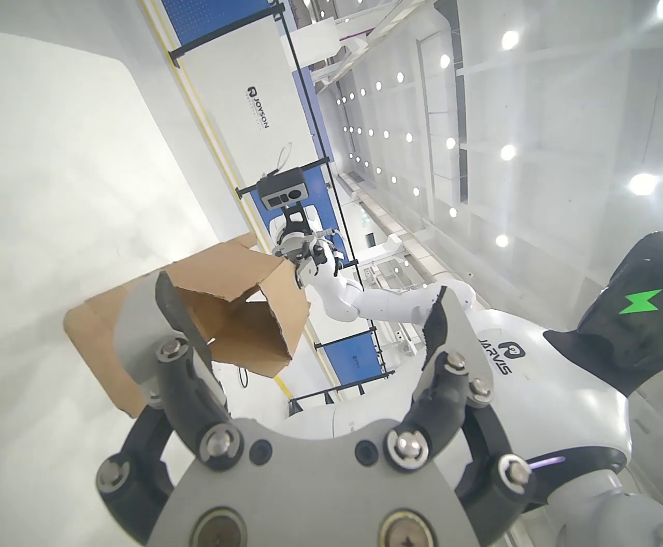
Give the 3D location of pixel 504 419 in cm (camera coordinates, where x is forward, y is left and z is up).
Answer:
(31.7, -25.2, -19.0)

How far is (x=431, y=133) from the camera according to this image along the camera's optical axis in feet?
16.21

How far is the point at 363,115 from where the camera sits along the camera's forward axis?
6.28 meters

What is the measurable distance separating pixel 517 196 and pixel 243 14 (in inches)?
170.60

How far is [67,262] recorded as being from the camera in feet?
0.88

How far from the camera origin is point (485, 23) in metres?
3.09

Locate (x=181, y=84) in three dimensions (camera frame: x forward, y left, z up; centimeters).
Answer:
(230.8, 133.5, 190.0)

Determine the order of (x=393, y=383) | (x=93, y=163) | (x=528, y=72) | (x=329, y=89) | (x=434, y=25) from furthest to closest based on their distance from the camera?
(x=329, y=89)
(x=434, y=25)
(x=528, y=72)
(x=393, y=383)
(x=93, y=163)

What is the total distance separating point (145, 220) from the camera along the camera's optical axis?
42.9 cm

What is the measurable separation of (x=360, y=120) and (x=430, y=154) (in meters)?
2.26

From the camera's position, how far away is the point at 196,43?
86.91 inches

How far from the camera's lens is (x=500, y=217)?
4.16 meters

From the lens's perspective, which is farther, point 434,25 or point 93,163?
point 434,25

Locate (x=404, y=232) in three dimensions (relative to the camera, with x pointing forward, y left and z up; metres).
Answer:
(6.545, -2.326, 1.207)

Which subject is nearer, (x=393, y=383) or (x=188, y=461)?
(x=188, y=461)

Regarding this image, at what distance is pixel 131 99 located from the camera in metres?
0.48

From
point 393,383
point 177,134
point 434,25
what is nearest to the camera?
point 393,383

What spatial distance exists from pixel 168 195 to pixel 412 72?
6.12 metres

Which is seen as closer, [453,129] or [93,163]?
[93,163]

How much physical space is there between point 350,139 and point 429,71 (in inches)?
98.16

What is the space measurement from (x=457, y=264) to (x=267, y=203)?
6001mm

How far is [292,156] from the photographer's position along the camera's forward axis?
110.93 inches

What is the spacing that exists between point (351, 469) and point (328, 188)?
10.912 feet
